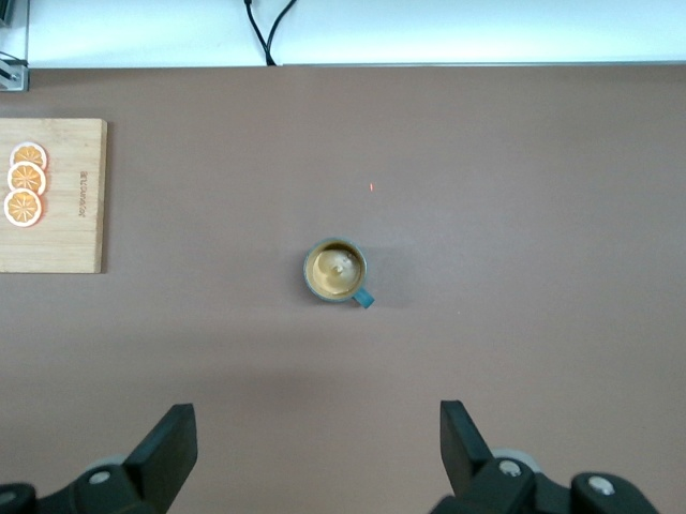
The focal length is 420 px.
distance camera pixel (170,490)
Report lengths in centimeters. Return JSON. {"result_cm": 12.9}
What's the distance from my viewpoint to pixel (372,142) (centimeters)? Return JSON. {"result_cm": 63.7}
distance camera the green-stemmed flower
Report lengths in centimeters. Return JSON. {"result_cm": null}
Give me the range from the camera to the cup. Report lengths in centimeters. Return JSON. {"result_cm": 62.1}
